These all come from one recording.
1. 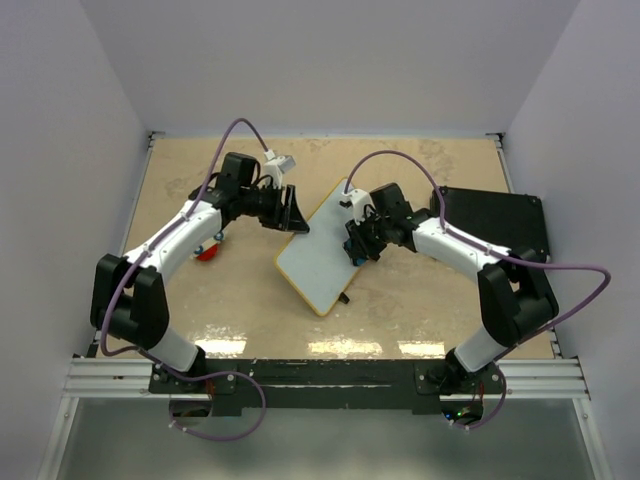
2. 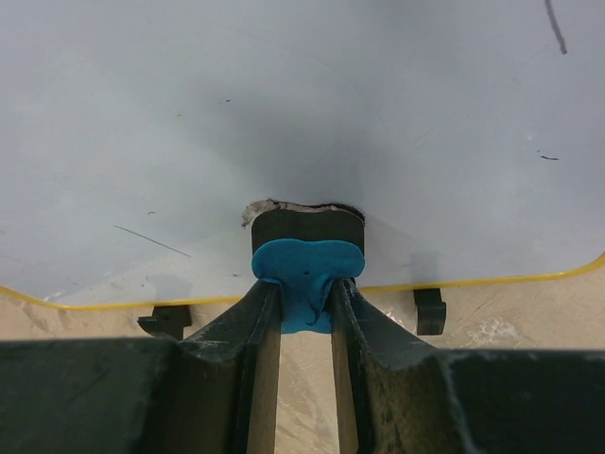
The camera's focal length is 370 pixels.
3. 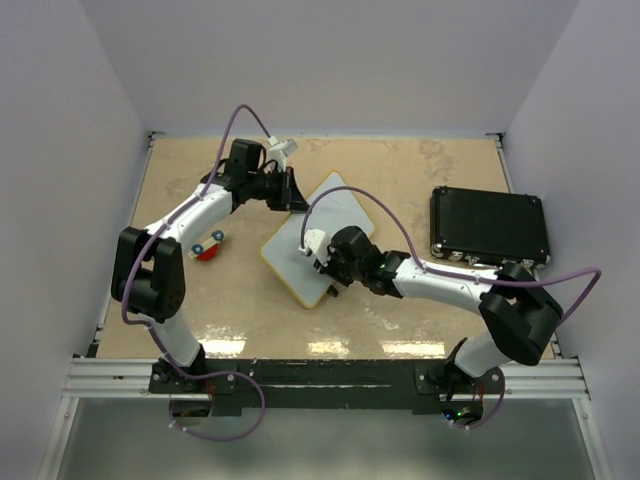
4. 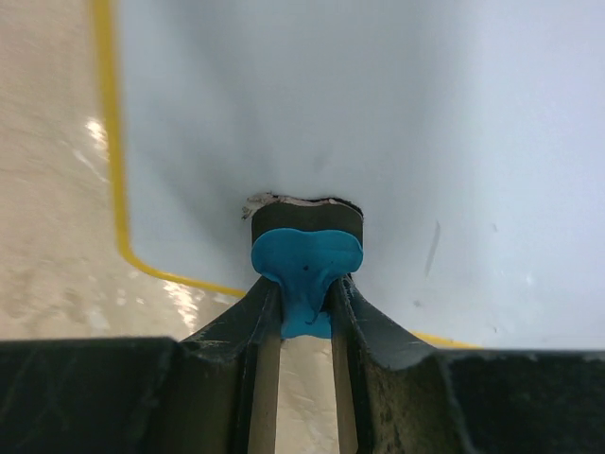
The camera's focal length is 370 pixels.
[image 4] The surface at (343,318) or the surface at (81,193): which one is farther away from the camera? I'd go with the surface at (81,193).
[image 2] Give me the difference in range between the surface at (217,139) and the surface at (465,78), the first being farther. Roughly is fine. The surface at (217,139) is farther by 2 cm.
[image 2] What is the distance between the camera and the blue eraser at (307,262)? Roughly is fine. I'd say 12 cm.
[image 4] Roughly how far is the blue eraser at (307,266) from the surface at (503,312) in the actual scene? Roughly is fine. Looks like 17 cm.
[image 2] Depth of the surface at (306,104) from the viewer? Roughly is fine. Roughly 9 cm from the viewpoint.
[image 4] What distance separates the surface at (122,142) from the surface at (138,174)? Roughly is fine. They're about 2 cm apart.
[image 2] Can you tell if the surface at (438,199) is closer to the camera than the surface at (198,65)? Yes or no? No.
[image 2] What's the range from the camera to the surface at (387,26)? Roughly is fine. 8 cm.
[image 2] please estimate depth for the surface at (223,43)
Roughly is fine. Roughly 8 cm from the viewpoint.
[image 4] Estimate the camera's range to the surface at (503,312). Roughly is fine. Somewhere near 24 cm.
